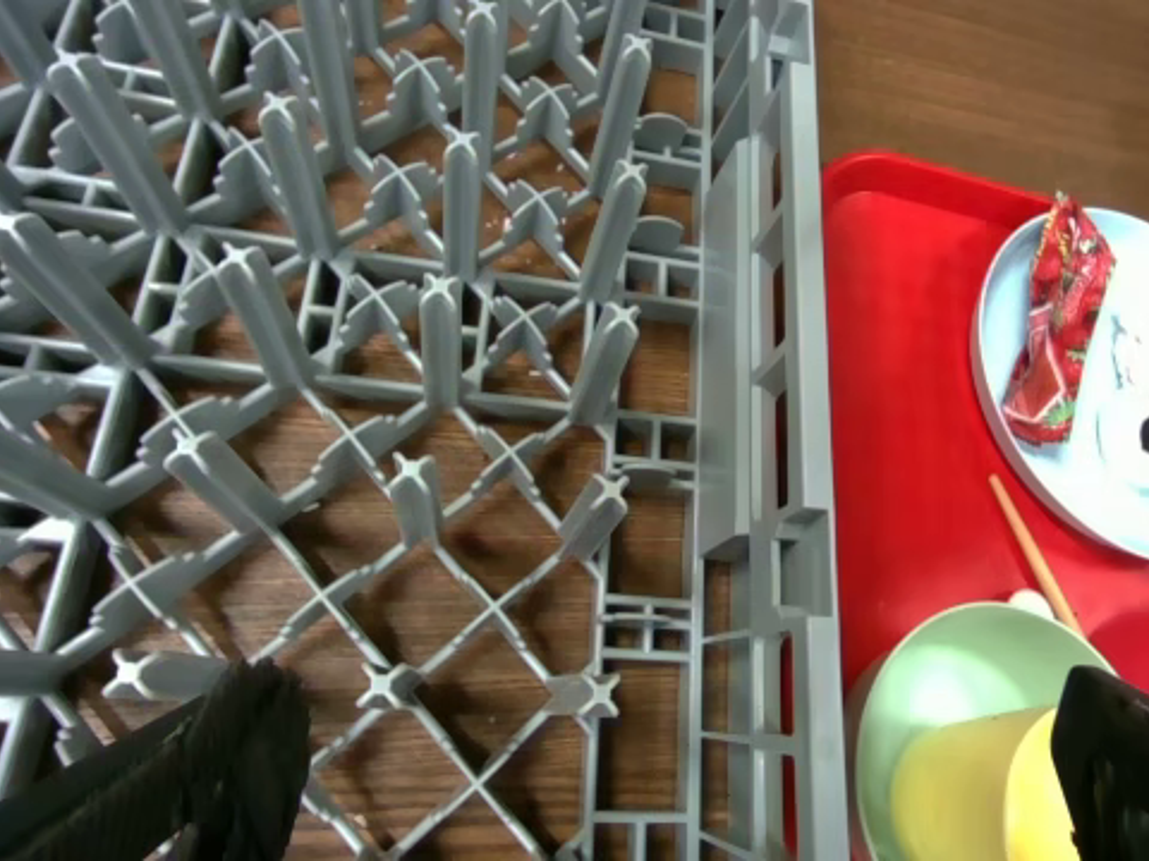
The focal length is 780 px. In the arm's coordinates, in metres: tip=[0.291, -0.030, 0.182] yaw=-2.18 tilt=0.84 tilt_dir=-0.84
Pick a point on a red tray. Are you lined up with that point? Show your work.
Red tray: pixel (922, 218)
Where the gripper would land if it went straight down: (542, 714)
Gap right in the image ≈ 0.174 m
Gap up in the image ≈ 0.236 m
Image right, in the arm's axes = (cos(yaw), sin(yaw)) = (cos(-2.18), sin(-2.18)) = (-0.572, -0.820)
Image up, in the arm's axes = (-sin(yaw), cos(yaw)) = (0.820, -0.572)
Move = gap right × image right + gap up × image up = 0.174 × (-0.572, -0.820) + 0.236 × (0.820, -0.572) = (0.094, -0.278) m
Goal = tip + move = (0.291, -0.030) + (0.094, -0.278) = (0.385, -0.308) m
Distance to move = √(0.094² + (-0.278)²) = 0.293 m
Lined up (within 0.02 m)? 0.293 ≥ 0.02, so no
